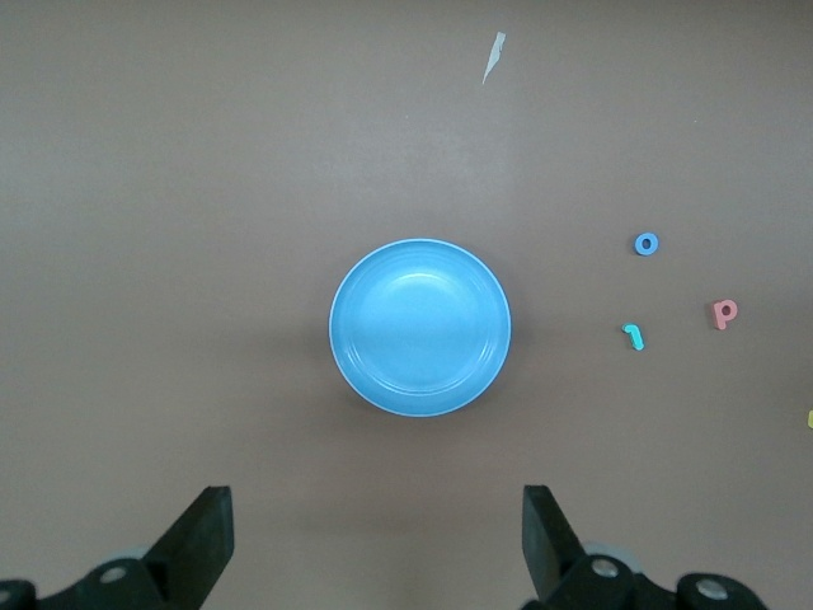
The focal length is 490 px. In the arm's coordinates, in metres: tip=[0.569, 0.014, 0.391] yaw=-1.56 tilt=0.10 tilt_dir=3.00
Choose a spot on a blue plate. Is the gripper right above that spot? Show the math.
Blue plate: at (419, 314)
Spot straight below the gripper: (406, 302)
Gap right in the image ~ 0.014 m
Gap up in the image ~ -0.014 m
Image right, in the arm's axes = (cos(yaw), sin(yaw)) = (cos(-1.56), sin(-1.56)) = (0.011, -1.000)
Image up, in the arm's axes = (-sin(yaw), cos(yaw)) = (1.000, 0.011)
Move = gap right * image right + gap up * image up = 0.014 * (0.011, -1.000) + (-0.014) * (1.000, 0.011) = (-0.014, -0.014) m
New position = tip + move = (0.569, 0.014) + (-0.014, -0.014) = (0.555, 0.000) m
Distance to move = sqrt((-0.014)**2 + (-0.014)**2) = 0.01980 m
Lined up (within 0.02 m)? 0.01980 < 0.02, so yes
